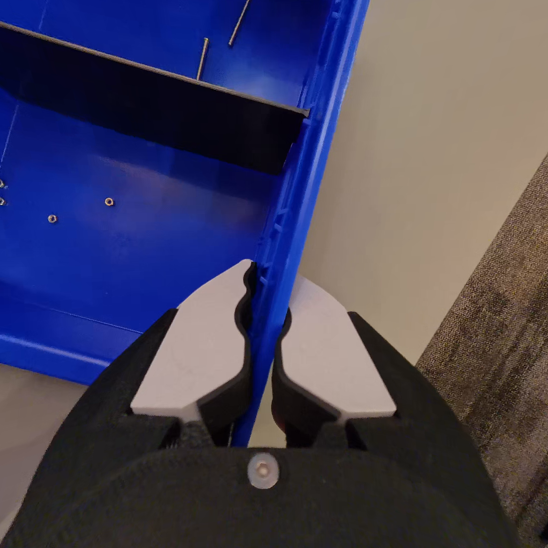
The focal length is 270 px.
Give the depth of the spot at [447, 107] relative to the camera.
About 0.20 m.
Give the depth of the spot at [485, 10] relative to the camera.
About 0.21 m.
Give the depth of the spot at [354, 334] relative to the camera.
About 0.09 m.
